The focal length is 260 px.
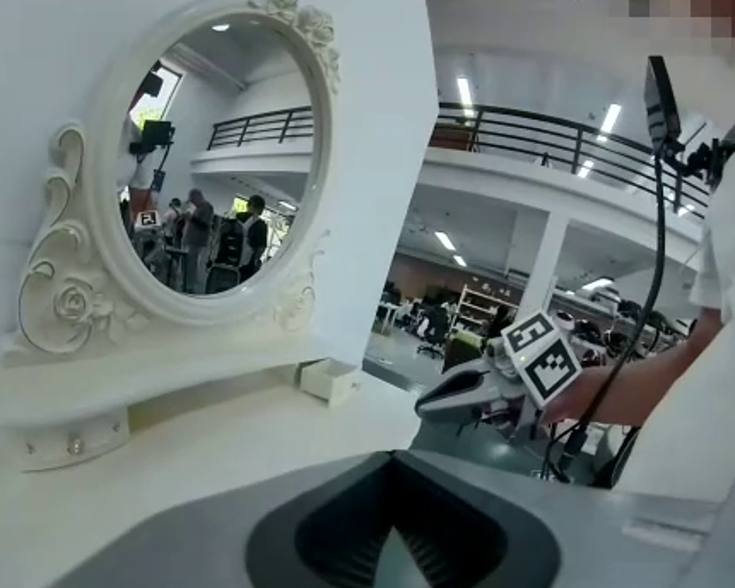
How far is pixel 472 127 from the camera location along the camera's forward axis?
10.795 feet

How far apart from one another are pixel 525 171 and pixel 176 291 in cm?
347.5

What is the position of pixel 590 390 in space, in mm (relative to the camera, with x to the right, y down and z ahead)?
(274, 110, 238)

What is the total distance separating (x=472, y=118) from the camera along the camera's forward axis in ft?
10.767

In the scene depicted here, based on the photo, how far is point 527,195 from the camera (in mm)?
2712

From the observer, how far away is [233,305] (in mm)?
527

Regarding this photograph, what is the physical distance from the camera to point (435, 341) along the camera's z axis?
507.2 centimetres

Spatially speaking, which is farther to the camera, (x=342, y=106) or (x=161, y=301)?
(x=342, y=106)

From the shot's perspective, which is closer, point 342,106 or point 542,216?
point 342,106

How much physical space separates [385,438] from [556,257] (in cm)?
295.6

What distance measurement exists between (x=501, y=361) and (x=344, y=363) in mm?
529

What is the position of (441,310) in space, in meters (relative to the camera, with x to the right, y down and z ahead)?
(1.509, 0.312, 5.097)

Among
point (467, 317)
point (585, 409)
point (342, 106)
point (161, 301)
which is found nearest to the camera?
point (585, 409)

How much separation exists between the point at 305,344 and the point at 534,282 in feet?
9.165

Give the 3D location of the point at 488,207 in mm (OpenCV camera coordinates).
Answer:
(1686, -1266, 3427)

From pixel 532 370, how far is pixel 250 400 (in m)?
0.539

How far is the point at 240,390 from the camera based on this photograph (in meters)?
0.534

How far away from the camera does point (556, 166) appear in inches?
114.81

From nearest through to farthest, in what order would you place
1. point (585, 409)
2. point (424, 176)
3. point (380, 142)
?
point (585, 409) < point (380, 142) < point (424, 176)

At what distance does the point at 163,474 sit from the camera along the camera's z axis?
25.0 centimetres

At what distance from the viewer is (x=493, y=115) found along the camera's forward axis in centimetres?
316.1

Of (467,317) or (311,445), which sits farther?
(467,317)

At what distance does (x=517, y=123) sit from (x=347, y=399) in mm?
4122
